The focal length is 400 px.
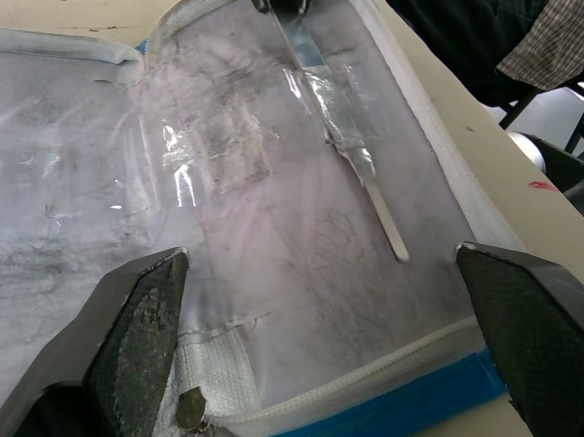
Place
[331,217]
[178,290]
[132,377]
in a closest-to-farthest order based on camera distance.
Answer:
[132,377]
[178,290]
[331,217]

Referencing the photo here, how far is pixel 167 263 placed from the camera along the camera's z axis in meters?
0.081

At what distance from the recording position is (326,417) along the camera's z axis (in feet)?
0.264

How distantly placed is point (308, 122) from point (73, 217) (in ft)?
0.245

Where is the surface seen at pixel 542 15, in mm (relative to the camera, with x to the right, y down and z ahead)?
(420, -341, 655)

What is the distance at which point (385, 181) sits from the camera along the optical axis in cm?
11.6

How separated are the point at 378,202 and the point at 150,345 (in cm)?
7.0

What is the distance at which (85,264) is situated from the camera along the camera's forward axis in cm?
9.6

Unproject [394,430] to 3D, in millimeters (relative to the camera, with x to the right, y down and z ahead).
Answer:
(21, 43, 79)

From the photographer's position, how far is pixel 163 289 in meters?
0.078

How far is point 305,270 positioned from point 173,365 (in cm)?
3.8

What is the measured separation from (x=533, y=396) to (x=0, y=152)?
0.145 meters

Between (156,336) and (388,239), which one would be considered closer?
(156,336)

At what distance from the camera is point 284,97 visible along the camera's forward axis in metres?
0.131

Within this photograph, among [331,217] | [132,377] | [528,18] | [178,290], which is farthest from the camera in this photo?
[528,18]

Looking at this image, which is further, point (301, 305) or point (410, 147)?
point (410, 147)

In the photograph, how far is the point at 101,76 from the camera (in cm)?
14.2

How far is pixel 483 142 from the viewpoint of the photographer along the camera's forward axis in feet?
0.474

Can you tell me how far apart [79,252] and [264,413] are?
60 millimetres

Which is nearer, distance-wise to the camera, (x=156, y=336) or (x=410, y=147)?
(x=156, y=336)

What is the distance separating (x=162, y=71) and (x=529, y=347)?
142 mm

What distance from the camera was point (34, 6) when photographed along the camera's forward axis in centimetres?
19.1

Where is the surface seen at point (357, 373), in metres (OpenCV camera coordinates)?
(0.014, 0.033, 0.084)
